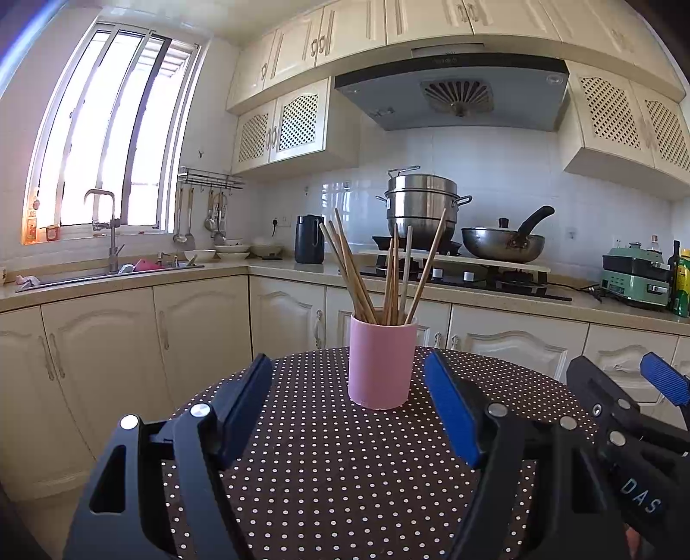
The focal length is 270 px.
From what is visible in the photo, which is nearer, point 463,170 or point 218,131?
point 463,170

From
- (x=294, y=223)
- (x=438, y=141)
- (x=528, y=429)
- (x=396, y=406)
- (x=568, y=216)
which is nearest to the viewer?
(x=528, y=429)

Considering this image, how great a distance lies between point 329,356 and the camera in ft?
1.490

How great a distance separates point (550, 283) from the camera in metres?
0.932

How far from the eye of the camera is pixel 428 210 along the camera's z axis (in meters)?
0.868

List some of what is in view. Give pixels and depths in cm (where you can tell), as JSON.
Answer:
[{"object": "stacked stainless-steel steamer pot", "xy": [420, 202], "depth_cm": 86.8}, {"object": "pink cylindrical holder", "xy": [382, 362], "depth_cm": 28.9}, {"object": "grey extractor hood", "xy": [453, 92], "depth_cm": 79.6}, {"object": "tall tap", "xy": [113, 244]}, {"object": "brown white-dotted cloth", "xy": [337, 465], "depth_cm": 20.5}]

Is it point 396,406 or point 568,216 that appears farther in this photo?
point 568,216

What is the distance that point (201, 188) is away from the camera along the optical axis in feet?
4.343

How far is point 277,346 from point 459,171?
1.155m

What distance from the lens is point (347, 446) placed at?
0.232 metres

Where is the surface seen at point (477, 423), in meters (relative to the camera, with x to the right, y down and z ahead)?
(0.041, 0.043, 0.069)

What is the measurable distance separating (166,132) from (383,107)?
125.3cm

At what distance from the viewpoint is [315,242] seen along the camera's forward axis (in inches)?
48.05

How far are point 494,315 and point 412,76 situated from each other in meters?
0.864

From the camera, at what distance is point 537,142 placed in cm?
87.4

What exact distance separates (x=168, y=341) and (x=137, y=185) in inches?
38.26

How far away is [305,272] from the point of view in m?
0.908

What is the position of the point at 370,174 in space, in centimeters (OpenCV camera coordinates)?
(12.3, -62.2, 135.9)
